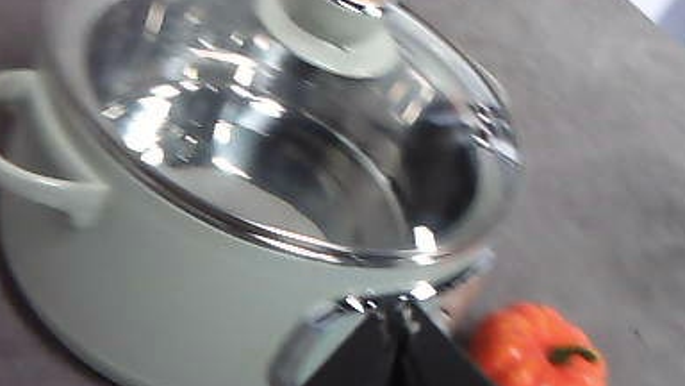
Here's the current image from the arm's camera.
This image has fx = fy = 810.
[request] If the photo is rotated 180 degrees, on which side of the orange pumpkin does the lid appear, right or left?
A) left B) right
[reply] B)
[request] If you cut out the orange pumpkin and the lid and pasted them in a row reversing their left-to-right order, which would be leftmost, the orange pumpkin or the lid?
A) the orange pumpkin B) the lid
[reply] A)
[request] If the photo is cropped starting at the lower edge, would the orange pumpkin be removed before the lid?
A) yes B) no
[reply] A)
